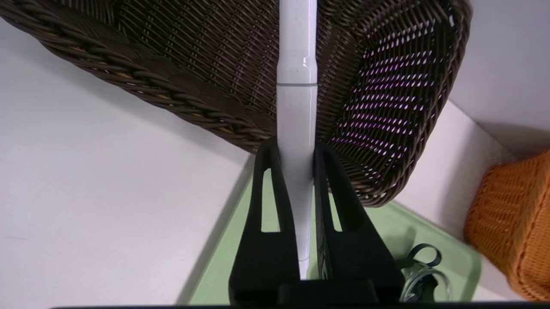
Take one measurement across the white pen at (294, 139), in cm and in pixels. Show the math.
True size ≈ 1.6 cm
Edge pixels: (277, 139), (314, 139)
Size in pixels = 314 − 277 = 37 px
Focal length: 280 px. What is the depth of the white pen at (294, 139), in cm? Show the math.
Distance = focal length × true size ÷ size in pixels = 280 × 1.6 ÷ 37 = 12.1 cm
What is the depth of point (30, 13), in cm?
13.5
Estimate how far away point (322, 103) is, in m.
0.295
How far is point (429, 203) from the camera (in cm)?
38.2
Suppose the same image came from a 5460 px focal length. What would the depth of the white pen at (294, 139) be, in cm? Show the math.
Distance = focal length × true size ÷ size in pixels = 5460 × 1.6 ÷ 37 = 236.1 cm
